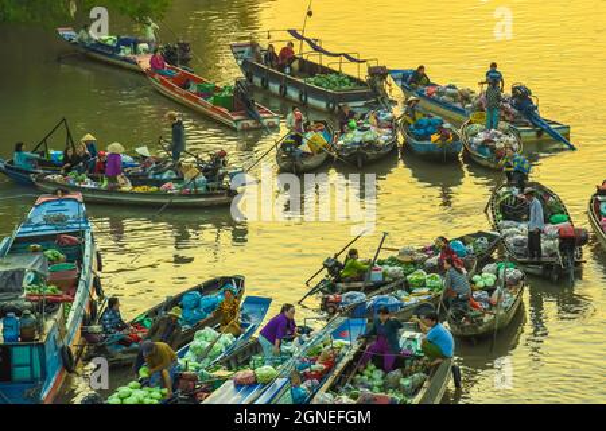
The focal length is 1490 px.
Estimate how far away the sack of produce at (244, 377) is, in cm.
2310.9
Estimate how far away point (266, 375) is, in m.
23.172
